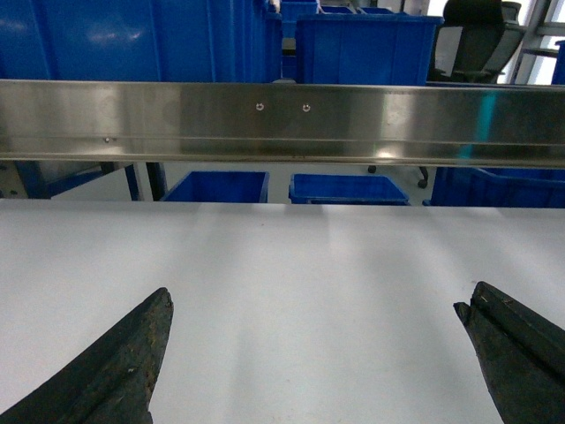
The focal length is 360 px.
the point at [9, 66] compared to the point at [491, 344], nearer	point at [491, 344]
direct distance the point at [491, 344]–the point at [114, 223] (cm)	51.2
camera-nearest of the point at [114, 223] and the point at [136, 51]	point at [136, 51]
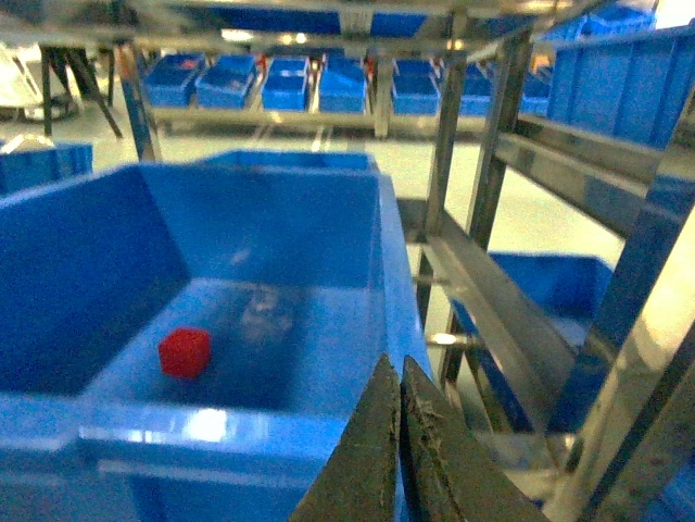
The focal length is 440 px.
the point at [224, 291] compared to the point at [166, 386], nearer	point at [166, 386]
direct distance the point at [575, 505]–the point at [556, 459] (cm)	3.7
camera-nearest of the point at [46, 421] and the point at [575, 505]	point at [46, 421]
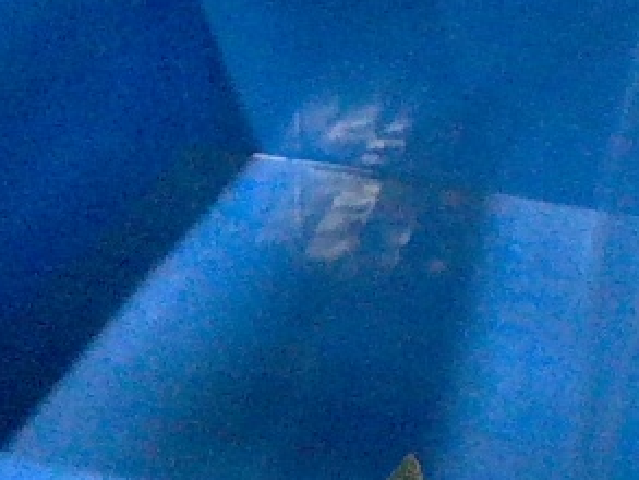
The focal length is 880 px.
the point at [317, 221] compared to the point at [565, 396], nearer	point at [565, 396]
direct distance the point at [22, 374]–the point at [565, 396] (cm)	28.2
camera-nearest of the point at [293, 151] and the point at [596, 334]	point at [596, 334]
